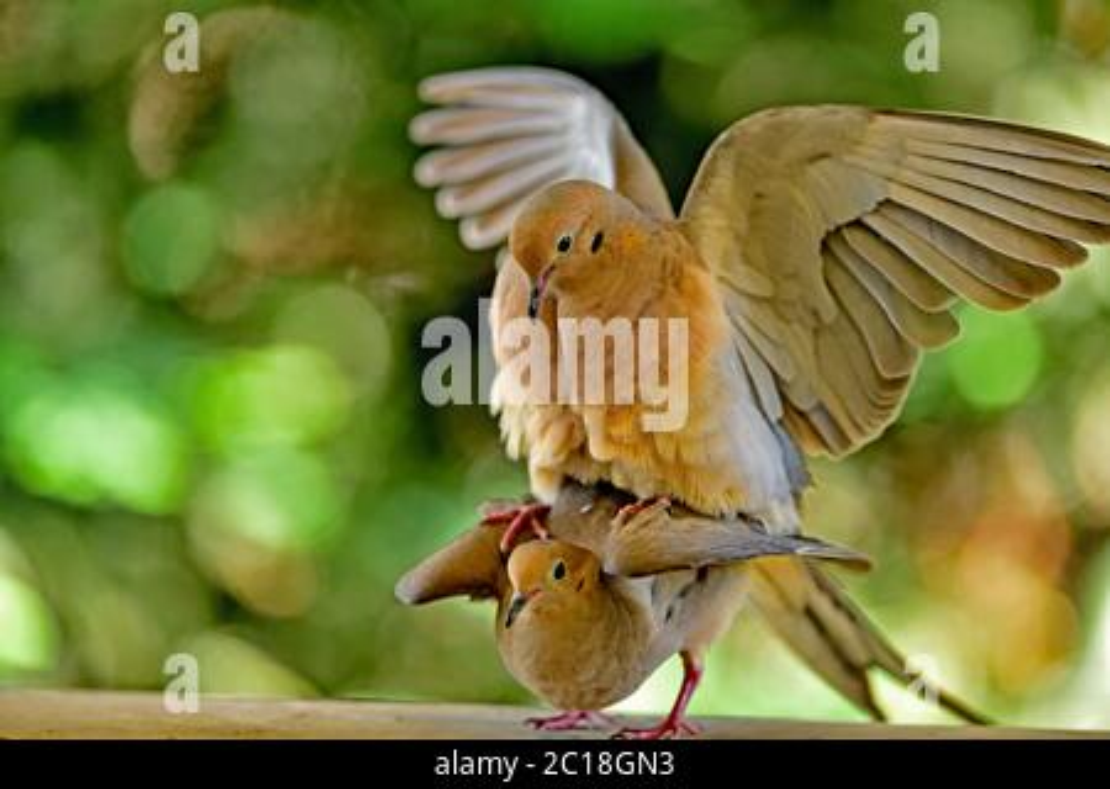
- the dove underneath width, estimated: 0.085 m
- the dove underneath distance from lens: 0.975 m
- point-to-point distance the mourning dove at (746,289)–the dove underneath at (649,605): 0.127 m
